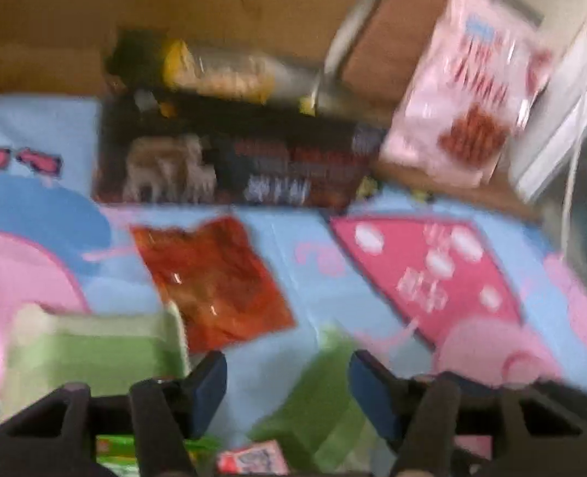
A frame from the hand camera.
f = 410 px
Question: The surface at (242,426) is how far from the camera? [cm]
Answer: Depth: 16.8 cm.

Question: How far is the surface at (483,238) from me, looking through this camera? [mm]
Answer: It's about 401 mm away.

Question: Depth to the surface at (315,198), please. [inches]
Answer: Looks like 11.9 in.

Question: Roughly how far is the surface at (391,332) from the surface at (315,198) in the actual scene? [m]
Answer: Just about 0.114 m.

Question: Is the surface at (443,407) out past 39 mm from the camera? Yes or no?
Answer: yes

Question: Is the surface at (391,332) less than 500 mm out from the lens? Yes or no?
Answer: yes

